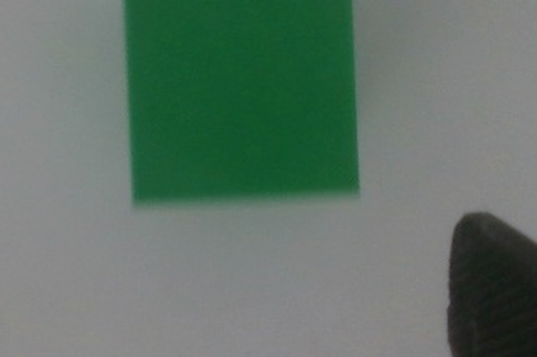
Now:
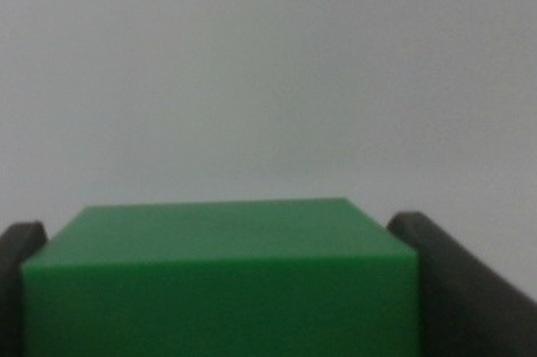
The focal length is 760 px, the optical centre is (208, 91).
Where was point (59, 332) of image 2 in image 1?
moved
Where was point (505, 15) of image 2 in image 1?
out of view
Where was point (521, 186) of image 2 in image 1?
[503, 109]
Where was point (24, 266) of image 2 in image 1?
on the gripper
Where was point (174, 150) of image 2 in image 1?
hidden
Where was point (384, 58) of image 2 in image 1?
out of view
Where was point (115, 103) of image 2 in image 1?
hidden
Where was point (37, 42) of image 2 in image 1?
out of view
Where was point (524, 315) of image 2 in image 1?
on the gripper
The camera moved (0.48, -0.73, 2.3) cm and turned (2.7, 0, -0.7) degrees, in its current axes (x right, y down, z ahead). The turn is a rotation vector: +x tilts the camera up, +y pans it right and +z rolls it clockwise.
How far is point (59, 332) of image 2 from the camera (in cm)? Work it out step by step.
In image 1: it moved, so can't triangulate
Estimated depth ≈ 9.8 cm
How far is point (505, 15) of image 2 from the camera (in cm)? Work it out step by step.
In image 1: out of view, so can't triangulate
Estimated depth ≈ 18.9 cm
